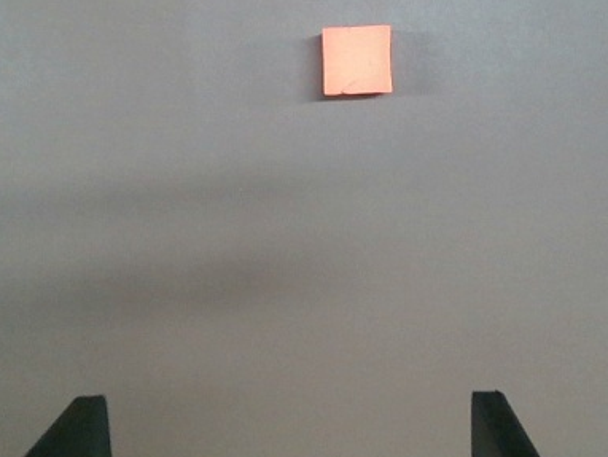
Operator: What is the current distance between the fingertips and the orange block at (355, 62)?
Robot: From the end effector fingertips to the orange block at (355, 62) it is 42.3 cm.
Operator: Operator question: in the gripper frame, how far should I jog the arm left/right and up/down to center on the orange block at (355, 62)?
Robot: In the gripper frame, pointing the fingers straight at the orange block at (355, 62) calls for a shift of 3.6 cm right and 11.7 cm up.
